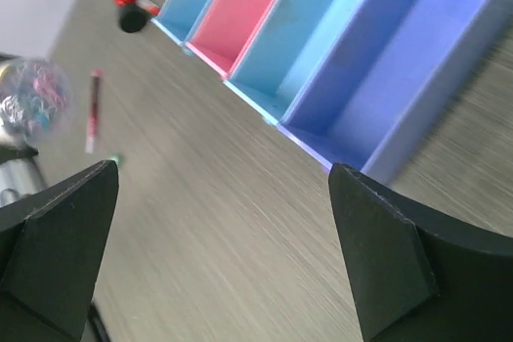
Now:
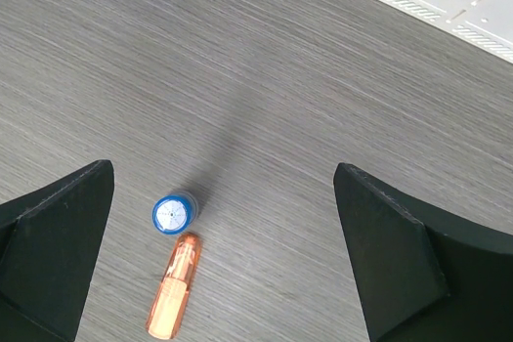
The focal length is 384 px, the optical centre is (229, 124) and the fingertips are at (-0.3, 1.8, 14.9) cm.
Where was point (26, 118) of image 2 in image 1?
[235, 278]
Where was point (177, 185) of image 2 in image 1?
out of view
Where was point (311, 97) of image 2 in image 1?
out of view
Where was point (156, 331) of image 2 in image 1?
out of view
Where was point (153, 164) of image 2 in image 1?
out of view
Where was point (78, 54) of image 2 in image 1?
[282, 231]
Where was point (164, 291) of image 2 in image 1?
out of view
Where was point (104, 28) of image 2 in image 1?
[306, 209]
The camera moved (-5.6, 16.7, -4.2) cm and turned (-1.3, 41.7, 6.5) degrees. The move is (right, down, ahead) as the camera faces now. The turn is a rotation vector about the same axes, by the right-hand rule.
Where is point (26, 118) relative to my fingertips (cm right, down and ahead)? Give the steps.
Match in image 1: (235, 278)
Lens distortion: small
Corrected for the turn = (235, 278) rotated by (1.3, -41.7, -6.5) degrees = (-73, 328)
Shift in y = 328 - 118 = 210 px
Pixels from centre = 328 - 124 = 204 px
Depth = (focal length * move down - pixels from centre * move ahead) / shift = (384 * 16.7 - 204 * (-4.2)) / 210 = (6412.8 - (-856.8)) / 210 = 7269.6 / 210 = 34.6 cm
Right of the camera = (x - centre x) * depth / focal length = (26 - 229) * 34.6 / 384 = -18.3 cm
Down from the camera = (y - centre y) * depth / focal length = (118 - 124) * 34.6 / 384 = -0.5 cm
Offset = (right, down, depth) - fingertips = (-18.3, -0.5, 34.6) - (-0.3, 1.8, 14.9) = (-18.0, -2.3, 19.7) cm
Between the fingers? no
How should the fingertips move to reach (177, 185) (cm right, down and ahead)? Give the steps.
Match in image 1: out of view, so can't triangulate
Estimated depth ≈ 33.9 cm
Right of the camera = (x - centre x) * depth / focal length = (177 - 229) * 33.9 / 384 = -4.6 cm
Down from the camera = (y - centre y) * depth / focal length = (185 - 124) * 33.9 / 384 = 5.4 cm
Offset = (right, down, depth) - fingertips = (-4.6, 5.4, 33.9) - (-0.3, 1.8, 14.9) = (-4.3, 3.6, 19.0) cm
Between the fingers? no
